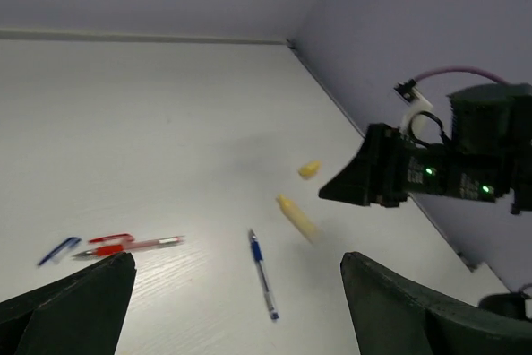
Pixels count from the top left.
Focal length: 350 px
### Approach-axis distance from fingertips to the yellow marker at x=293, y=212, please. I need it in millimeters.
290

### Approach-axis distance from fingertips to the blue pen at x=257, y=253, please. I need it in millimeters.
198

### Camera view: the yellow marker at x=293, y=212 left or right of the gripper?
right

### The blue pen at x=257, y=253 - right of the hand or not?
yes

